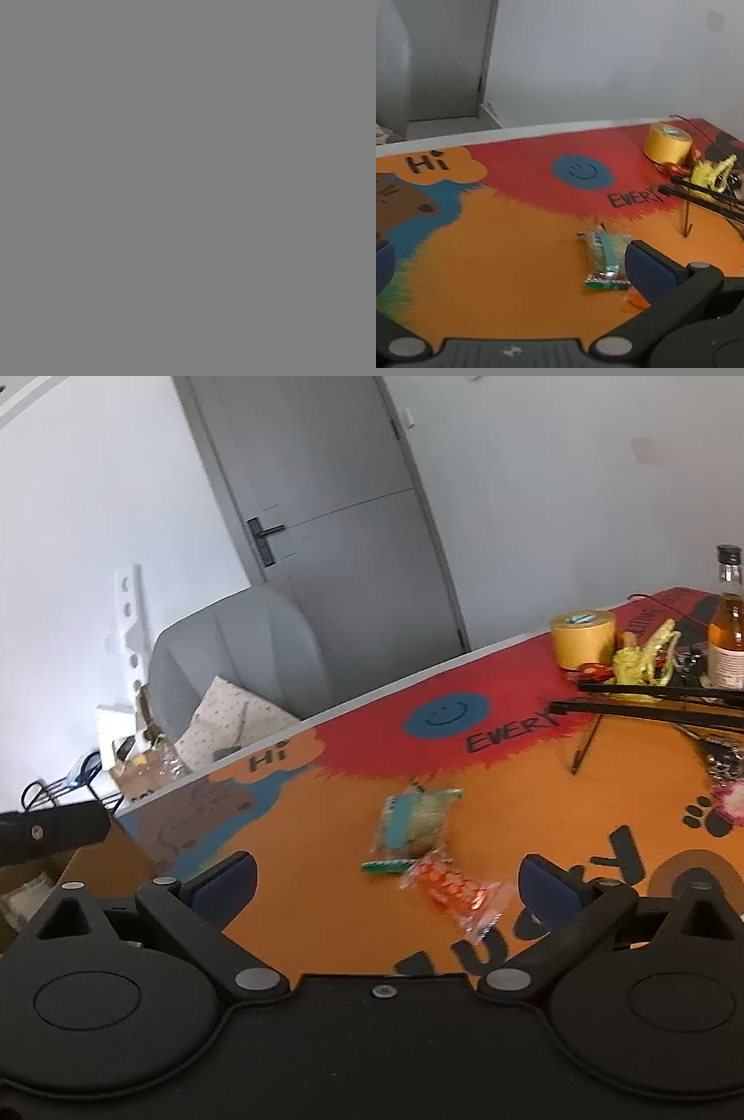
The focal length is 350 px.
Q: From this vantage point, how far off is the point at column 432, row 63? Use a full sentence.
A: From the lens, the point at column 432, row 63 is about 71.0 inches away.
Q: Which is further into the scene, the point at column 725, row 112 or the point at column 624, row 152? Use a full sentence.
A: Between the point at column 725, row 112 and the point at column 624, row 152, the one lying at greater depth is the point at column 725, row 112.
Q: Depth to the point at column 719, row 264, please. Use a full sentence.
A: Judging by eye, the point at column 719, row 264 is 16.3 inches from the camera.
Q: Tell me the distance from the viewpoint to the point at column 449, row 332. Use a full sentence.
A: Along the camera's viewing axis, the point at column 449, row 332 is 10.4 inches out.
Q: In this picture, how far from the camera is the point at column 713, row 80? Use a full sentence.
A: The camera sees the point at column 713, row 80 at a depth of 35.6 inches.
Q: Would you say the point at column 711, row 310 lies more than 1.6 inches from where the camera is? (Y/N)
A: Y
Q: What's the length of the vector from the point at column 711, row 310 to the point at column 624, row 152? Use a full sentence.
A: As the crow flies, the point at column 711, row 310 to the point at column 624, row 152 is 20.9 inches.
